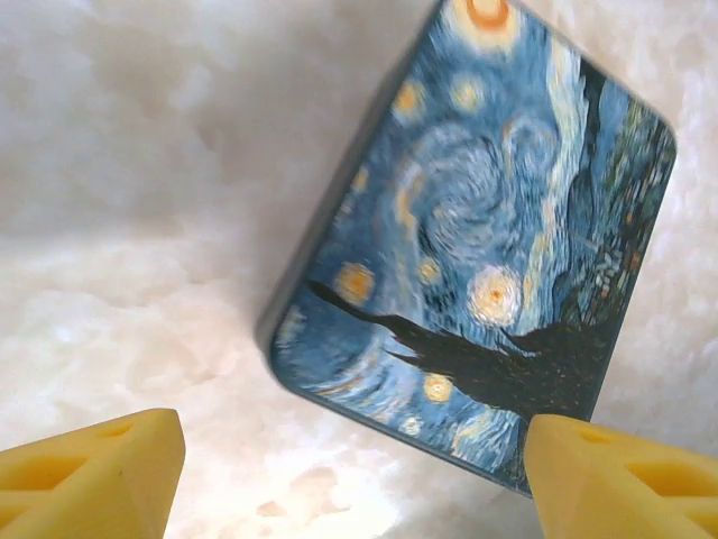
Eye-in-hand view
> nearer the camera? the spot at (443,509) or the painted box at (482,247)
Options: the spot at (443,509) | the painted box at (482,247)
the painted box at (482,247)
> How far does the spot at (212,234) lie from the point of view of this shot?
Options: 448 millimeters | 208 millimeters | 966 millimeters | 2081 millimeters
208 millimeters
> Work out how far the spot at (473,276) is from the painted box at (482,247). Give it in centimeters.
1.2 centimeters
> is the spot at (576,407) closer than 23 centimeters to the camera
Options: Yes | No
Yes
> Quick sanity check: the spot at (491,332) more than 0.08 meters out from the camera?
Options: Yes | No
Yes
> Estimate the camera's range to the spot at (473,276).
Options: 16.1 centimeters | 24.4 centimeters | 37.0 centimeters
16.1 centimeters
